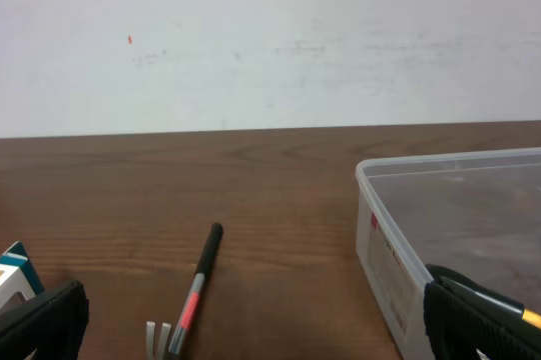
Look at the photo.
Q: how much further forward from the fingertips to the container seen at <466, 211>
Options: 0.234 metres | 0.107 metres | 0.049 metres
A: 0.234 metres
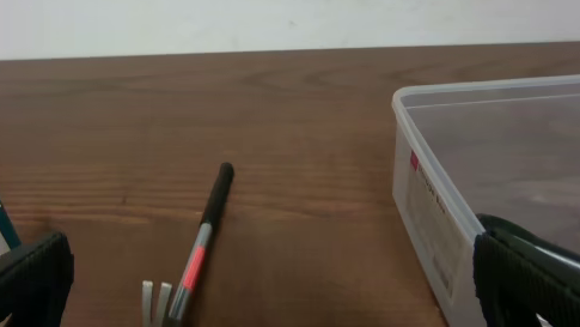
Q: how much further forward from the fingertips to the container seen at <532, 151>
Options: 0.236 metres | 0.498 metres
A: 0.236 metres
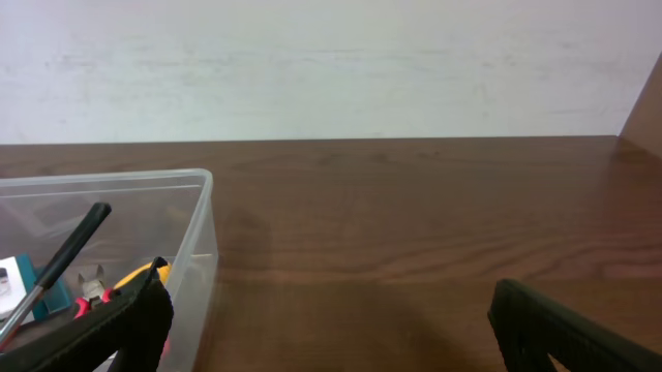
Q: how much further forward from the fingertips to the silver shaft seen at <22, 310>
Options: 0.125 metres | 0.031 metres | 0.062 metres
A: 0.125 metres
